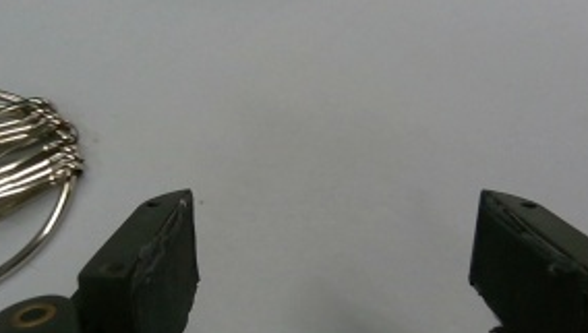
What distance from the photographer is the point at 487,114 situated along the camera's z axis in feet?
0.615

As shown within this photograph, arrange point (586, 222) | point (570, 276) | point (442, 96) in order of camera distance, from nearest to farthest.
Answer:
point (570, 276)
point (586, 222)
point (442, 96)

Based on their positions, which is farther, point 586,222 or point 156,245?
point 586,222

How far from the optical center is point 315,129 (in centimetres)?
18.0

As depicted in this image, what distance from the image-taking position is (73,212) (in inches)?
6.08

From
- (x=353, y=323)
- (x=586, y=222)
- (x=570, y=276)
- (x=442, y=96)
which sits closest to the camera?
(x=570, y=276)

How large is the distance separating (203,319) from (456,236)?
8.9 centimetres

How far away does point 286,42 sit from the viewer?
0.687 ft

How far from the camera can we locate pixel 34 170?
0.509ft

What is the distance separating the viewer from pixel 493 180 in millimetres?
168

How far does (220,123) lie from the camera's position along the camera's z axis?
0.180 meters

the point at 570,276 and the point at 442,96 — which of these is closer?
the point at 570,276

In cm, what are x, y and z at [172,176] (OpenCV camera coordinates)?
(-4.4, 0.4, 16.4)

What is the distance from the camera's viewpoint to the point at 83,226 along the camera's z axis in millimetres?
152

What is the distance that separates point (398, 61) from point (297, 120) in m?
0.058

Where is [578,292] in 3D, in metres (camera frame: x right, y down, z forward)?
(0.042, 0.019, 0.065)

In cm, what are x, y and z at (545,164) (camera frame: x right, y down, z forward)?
(9.7, -0.1, 17.3)

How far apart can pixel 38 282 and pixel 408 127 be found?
14.4 centimetres

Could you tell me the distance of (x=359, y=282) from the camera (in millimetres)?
143

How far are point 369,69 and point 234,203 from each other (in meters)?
0.088

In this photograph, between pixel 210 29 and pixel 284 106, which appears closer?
pixel 284 106

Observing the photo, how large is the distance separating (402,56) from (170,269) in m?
0.161
